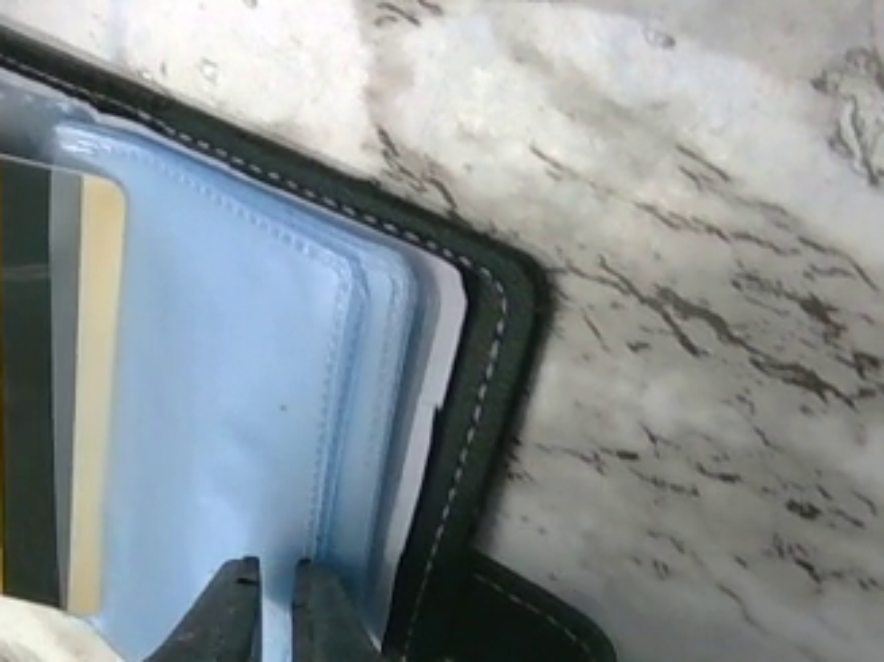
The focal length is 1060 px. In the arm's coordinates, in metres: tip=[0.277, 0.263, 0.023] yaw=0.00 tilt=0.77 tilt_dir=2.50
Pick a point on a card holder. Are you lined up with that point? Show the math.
Card holder: pixel (463, 617)
Where the gripper would land, going straight down: (294, 579)
Gap right in the image ~ 0.024 m
Gap up in the image ~ 0.000 m
Image right, in the arm's axes = (cos(yaw), sin(yaw)) = (cos(0.00), sin(0.00)) = (1.000, 0.000)
Image up, in the arm's axes = (-sin(yaw), cos(yaw)) = (0.000, 1.000)
Move = gap right * image right + gap up * image up = 0.024 * (1.000, 0.000) + 0.000 * (0.000, 1.000) = (0.024, 0.000) m
Goal = tip + move = (0.277, 0.263) + (0.024, 0.000) = (0.301, 0.263) m
Length of the move = sqrt(0.024**2 + 0.000**2) = 0.024 m
Lined up (within 0.02 m)? 0.024 >= 0.02, so no
